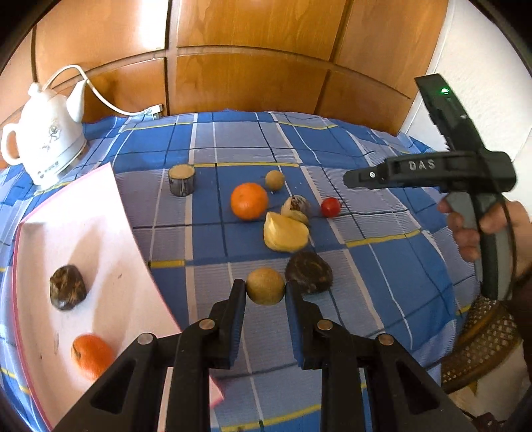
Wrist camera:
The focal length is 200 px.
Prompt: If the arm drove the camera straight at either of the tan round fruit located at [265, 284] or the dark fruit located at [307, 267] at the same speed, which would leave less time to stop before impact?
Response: the tan round fruit

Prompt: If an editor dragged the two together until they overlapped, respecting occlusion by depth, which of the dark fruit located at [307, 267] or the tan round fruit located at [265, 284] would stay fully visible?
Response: the tan round fruit

